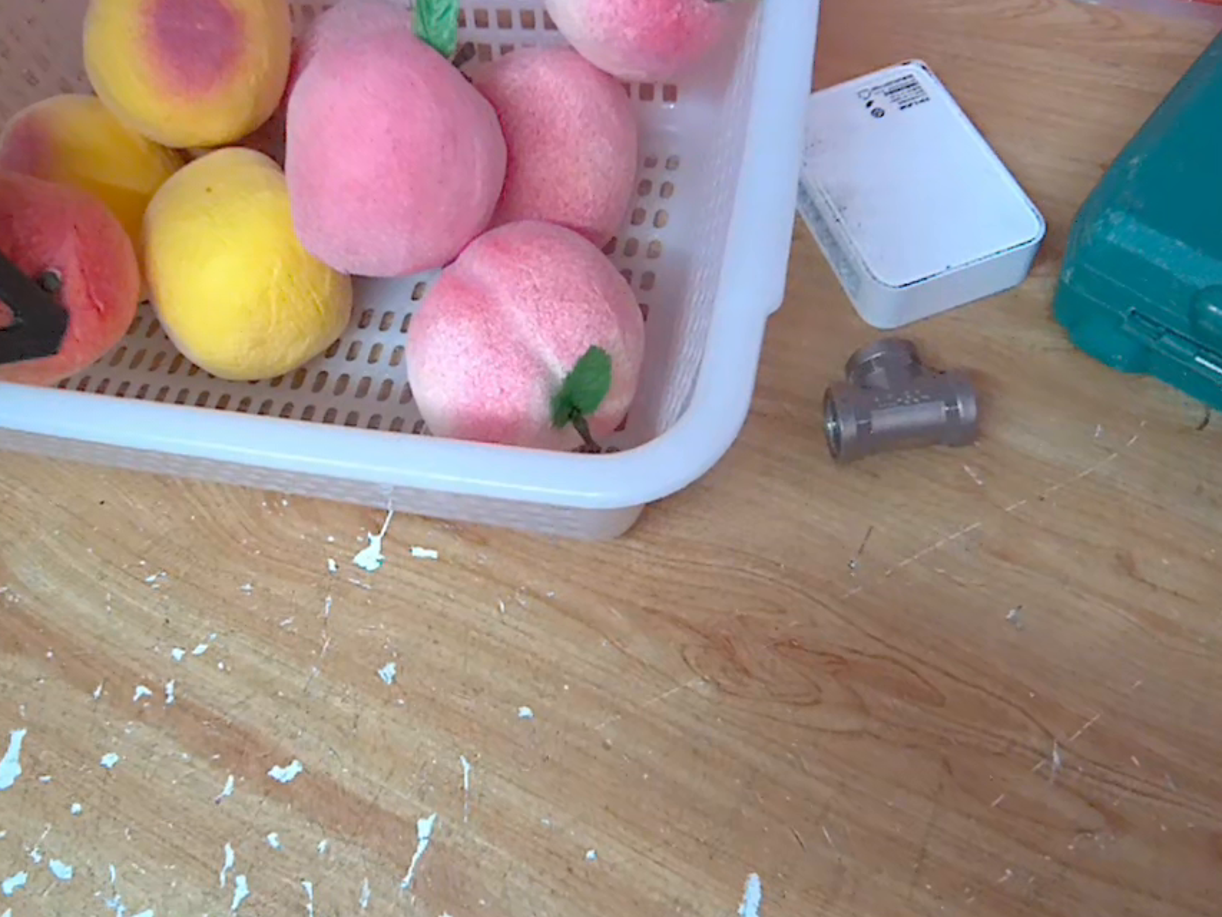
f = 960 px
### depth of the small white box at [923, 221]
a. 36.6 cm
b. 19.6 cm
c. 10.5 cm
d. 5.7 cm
a. 36.6 cm

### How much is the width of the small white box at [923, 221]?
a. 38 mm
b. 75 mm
b. 75 mm

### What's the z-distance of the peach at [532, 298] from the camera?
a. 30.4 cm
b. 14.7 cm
a. 30.4 cm

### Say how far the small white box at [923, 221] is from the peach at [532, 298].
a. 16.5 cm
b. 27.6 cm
a. 16.5 cm

